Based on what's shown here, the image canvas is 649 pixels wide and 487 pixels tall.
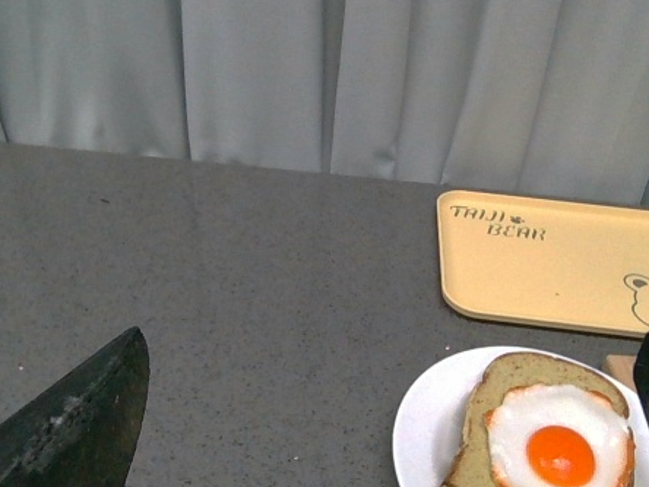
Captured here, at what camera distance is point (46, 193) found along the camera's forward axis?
681 millimetres

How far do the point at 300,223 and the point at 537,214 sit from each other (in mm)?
286

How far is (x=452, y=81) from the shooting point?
0.680 metres

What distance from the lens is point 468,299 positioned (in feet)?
1.821

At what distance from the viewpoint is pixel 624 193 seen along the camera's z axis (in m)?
0.734

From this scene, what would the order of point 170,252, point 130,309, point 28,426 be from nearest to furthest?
1. point 28,426
2. point 130,309
3. point 170,252

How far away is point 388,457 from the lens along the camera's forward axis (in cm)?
40.4

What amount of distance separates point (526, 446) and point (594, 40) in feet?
1.570

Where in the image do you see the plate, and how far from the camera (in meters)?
(430, 467), 0.371 meters

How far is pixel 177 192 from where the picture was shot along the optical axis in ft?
2.289

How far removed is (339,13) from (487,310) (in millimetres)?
370

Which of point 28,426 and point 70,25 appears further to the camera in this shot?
point 70,25

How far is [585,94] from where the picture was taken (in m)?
0.667

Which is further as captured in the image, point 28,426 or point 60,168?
point 60,168

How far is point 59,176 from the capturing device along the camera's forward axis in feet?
2.356

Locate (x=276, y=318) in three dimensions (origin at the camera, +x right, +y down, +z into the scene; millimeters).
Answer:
(-42, 66, 520)

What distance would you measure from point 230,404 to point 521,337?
26.1cm

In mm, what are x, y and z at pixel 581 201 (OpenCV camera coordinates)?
(322, -53, 725)
